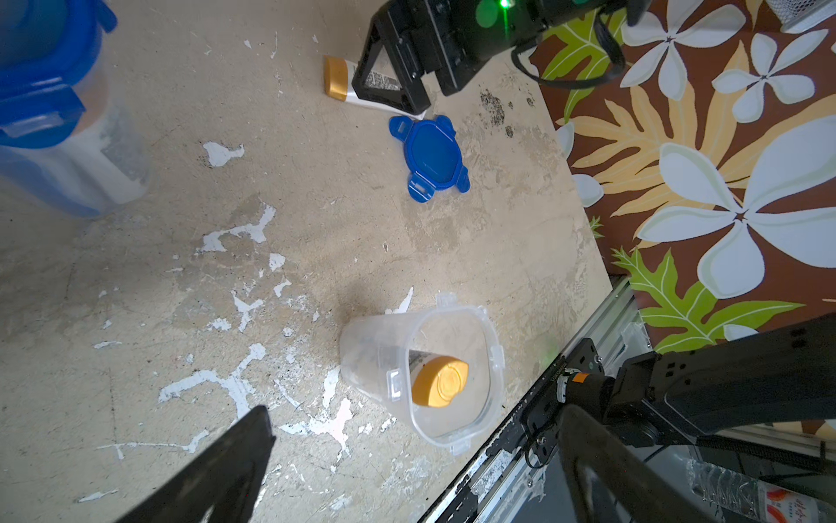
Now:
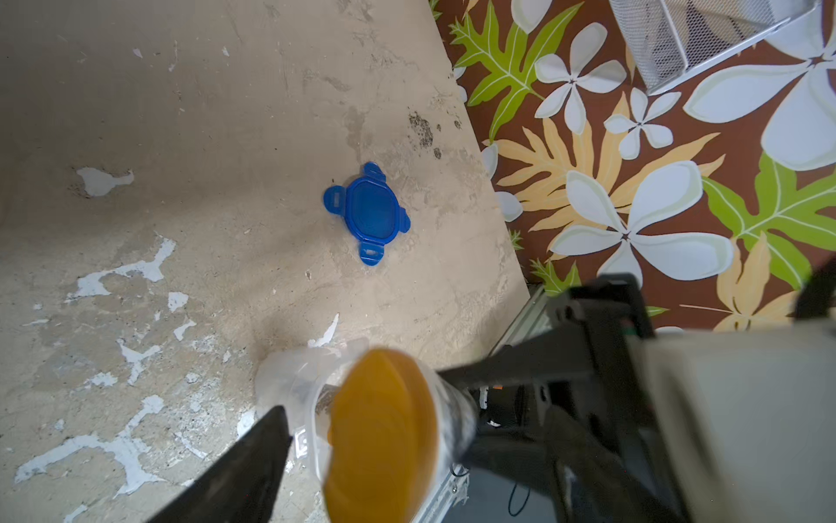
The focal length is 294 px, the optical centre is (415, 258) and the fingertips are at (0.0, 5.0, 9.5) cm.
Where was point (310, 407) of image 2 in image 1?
[403, 360]
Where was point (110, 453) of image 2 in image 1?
[226, 389]
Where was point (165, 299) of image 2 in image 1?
[267, 259]
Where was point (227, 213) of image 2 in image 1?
[316, 185]
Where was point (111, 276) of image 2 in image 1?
[227, 235]
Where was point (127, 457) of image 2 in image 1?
[238, 395]
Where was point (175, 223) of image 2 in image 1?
[275, 192]
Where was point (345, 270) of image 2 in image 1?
[418, 245]
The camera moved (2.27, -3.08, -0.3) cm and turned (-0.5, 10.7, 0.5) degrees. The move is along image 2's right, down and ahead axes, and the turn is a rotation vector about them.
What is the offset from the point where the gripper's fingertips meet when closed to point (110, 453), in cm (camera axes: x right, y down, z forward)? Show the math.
In image 1: (226, 389)
Lens distortion: small, but non-square pixels can throw off triangulation
Depth ≈ 20.3 cm
Right of the camera ≈ -21.1 cm
Down from the camera ≈ 12.6 cm
Offset = (right, down, depth) - fingertips = (-21.1, 12.6, 20.3) - (0.0, 5.0, 9.5) = (-21.1, 7.6, 10.8) cm
Between the fingers? no
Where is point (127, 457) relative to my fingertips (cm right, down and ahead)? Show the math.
In image 1: (238, 395)
Lens distortion: small
With the camera's turn undone = (238, 395) rotated by (0.5, -10.7, -0.5) degrees = (155, 414)
Disparity in y = 414 - 457 = -43 px
Pixels from centre = 414 - 258 = 156 px
Depth = (focal length × move down - pixels from centre × move ahead) / disparity = (294 × (-3.08) - 156 × (-0.3)) / (-43) = (-905.52 - (-46.8)) / (-43) = -858.72 / (-43) = 20.0 cm
Right of the camera ≈ -19.7 cm
Down from the camera ≈ 12.7 cm
Offset = (right, down, depth) - fingertips = (-19.7, 12.7, 20.0) - (0.0, 5.0, 9.5) = (-19.7, 7.7, 10.5) cm
Between the fingers? no
